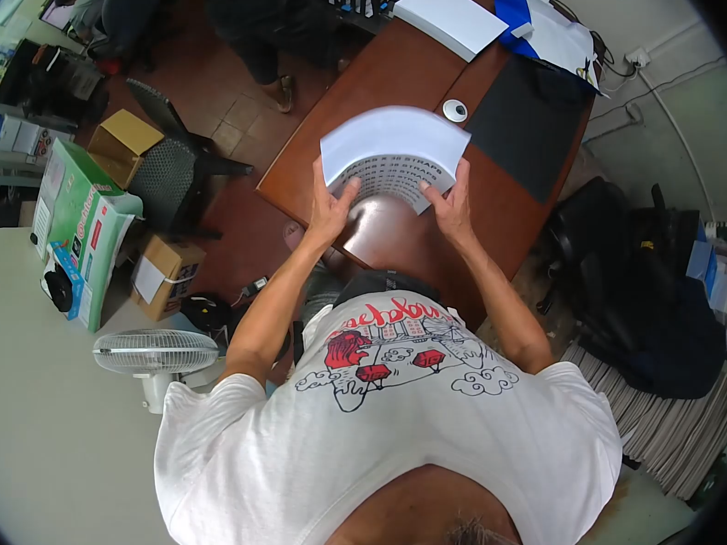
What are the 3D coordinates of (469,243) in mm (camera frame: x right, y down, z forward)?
(174, -46, 439)

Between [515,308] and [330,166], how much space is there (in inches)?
14.30

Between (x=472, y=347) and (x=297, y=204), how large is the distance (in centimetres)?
52.4

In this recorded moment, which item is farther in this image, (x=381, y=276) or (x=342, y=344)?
(x=381, y=276)

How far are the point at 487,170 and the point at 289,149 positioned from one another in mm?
515

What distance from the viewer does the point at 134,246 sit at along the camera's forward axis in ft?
3.661

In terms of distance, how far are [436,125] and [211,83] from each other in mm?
1683

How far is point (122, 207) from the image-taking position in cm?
74.9

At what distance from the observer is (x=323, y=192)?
42.1 centimetres

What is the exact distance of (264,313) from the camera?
40.4cm

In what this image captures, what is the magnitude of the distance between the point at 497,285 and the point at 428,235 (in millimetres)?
284

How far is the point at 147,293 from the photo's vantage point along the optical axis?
121.8 cm

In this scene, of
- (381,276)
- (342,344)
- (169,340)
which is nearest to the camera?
(342,344)

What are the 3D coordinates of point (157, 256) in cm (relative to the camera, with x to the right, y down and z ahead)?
(-105.8, -7.6, 117.4)

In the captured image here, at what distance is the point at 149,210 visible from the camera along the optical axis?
3.289 ft

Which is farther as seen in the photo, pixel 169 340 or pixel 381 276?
pixel 169 340

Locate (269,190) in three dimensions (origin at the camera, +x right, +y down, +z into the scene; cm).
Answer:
(-23.3, -20.6, 65.7)

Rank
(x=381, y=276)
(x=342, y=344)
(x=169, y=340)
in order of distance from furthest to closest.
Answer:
(x=169, y=340) → (x=381, y=276) → (x=342, y=344)

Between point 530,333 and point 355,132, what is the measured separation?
1.328 ft

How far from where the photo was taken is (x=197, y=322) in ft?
4.447

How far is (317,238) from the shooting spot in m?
0.436

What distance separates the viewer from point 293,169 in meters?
0.658
